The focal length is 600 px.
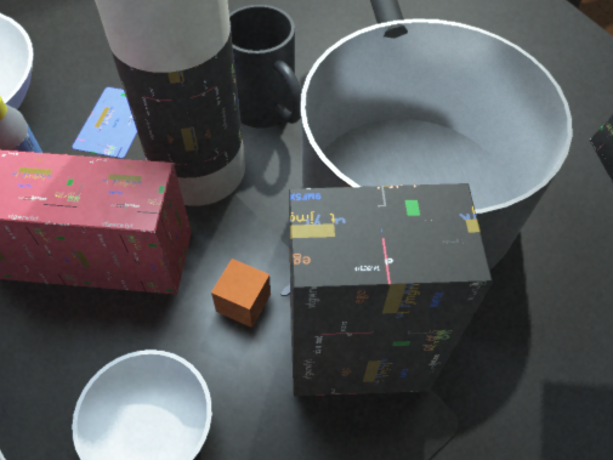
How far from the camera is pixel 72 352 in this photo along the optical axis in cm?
45.8

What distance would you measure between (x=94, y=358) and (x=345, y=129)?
1.015 ft

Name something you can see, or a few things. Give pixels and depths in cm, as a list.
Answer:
- pot (435, 114): 58.7 cm
- box (71, 219): 41.4 cm
- bowl (142, 419): 42.7 cm

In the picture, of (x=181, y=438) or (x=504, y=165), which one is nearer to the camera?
(x=181, y=438)

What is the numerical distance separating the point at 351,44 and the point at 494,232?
0.643ft

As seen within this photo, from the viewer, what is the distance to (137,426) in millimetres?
424

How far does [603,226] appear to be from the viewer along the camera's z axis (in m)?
0.536

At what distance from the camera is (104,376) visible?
42.1cm

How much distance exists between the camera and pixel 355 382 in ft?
1.390

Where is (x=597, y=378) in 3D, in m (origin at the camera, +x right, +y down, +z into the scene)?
(0.221, 0.113, 0.458)

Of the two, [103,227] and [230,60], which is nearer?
[103,227]

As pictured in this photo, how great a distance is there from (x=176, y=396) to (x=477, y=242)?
0.816 ft

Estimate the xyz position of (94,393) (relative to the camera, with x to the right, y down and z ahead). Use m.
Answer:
(-0.151, 0.116, 0.417)

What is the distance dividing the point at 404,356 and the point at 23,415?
281 millimetres

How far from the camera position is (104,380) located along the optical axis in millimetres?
423

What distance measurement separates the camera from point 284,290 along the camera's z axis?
488 millimetres

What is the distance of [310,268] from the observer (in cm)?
30.7
